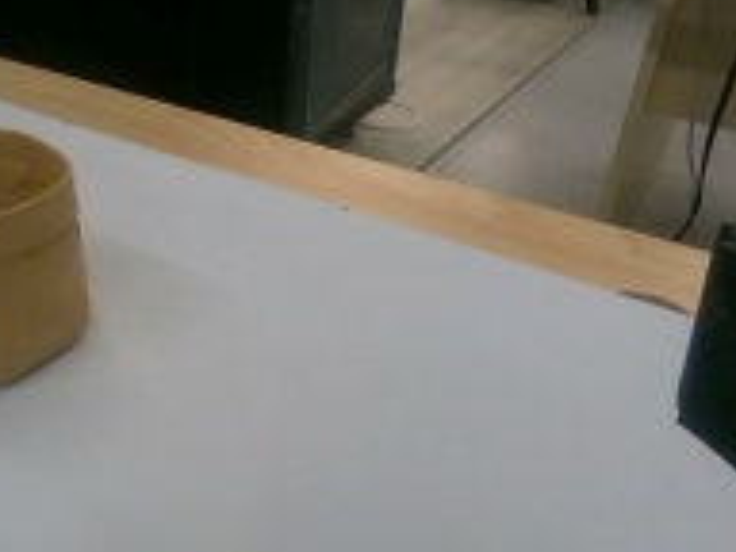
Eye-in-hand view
1. Please compute the straight-line distance between the surface at x=143, y=442 and the surface at x=649, y=366. Use m. A rough figure will do.
about 0.21 m
2. Find the difference in distance from the camera, the surface at x=649, y=366 versus the surface at x=143, y=442. Use m. A rough figure will do.
about 0.07 m
3. Please report the distance between the lens and the surface at x=113, y=438. Use m. A rough figure will do.
about 0.29 m
